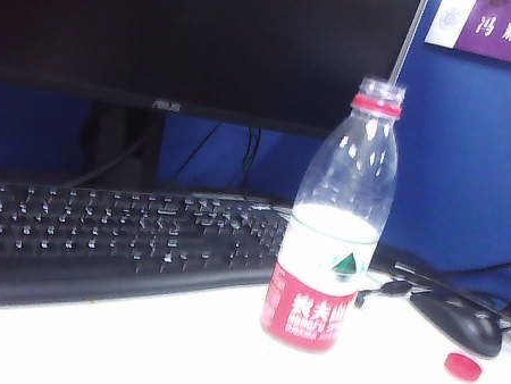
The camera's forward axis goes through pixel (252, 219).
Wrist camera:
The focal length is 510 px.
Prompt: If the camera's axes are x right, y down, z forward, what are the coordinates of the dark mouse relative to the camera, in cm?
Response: (22.0, 10.7, 51.9)

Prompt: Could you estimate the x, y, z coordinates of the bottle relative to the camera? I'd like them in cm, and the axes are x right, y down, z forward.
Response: (5.9, -1.5, 32.7)

